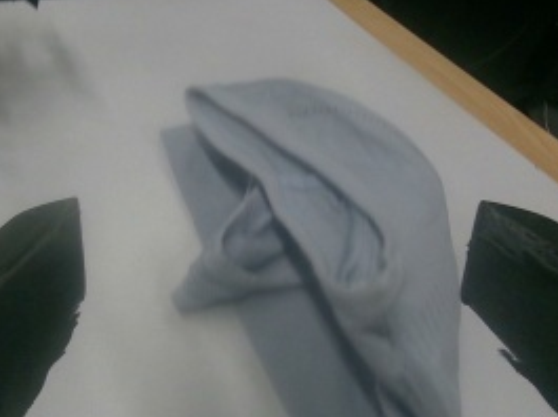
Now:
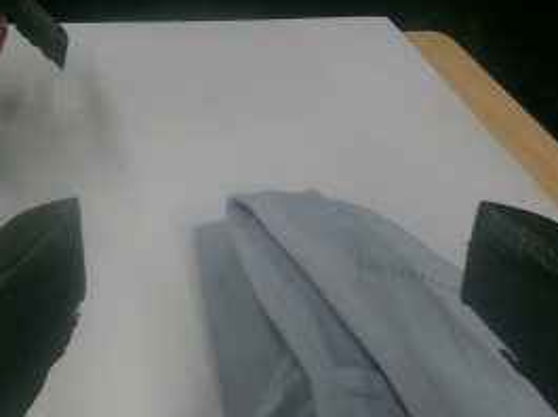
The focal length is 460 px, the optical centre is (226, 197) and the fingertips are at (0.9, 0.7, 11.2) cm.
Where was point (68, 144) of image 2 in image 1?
[44, 86]
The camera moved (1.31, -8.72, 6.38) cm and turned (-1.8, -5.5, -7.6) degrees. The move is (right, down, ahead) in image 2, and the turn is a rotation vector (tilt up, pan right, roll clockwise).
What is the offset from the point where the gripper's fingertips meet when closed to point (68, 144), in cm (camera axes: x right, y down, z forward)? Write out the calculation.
Same point in image 1: (44, 86)
Lens distortion: small
Corrected for the turn = (44, 86) rotated by (1.8, 5.5, 7.6) degrees = (109, 55)
Shift in y = 55 − 144 = -89 px
Pixels from centre = 55 − 197 = -142 px
Depth = (focal length × move down − pixels from centre × move ahead) / shift = (460 × (-8.72) − (-142) × 6.38) / (-89) = (-4011.2 − (-905.96)) / (-89) = -3105.24 / (-89) = 34.9 cm
Right of the camera = (x − centre x) × depth / focal length = (68 − 226) × 34.9 / 460 = -12.0 cm
Down from the camera = (y − centre y) × depth / focal length = (144 − 197) × 34.9 / 460 = -4.0 cm
From the fingertips = (right, down, depth) − fingertips = (-12.0, -4.0, 34.9) − (0.9, 0.7, 11.2) = (-12.9, -4.7, 23.7) cm
Between the fingers? no
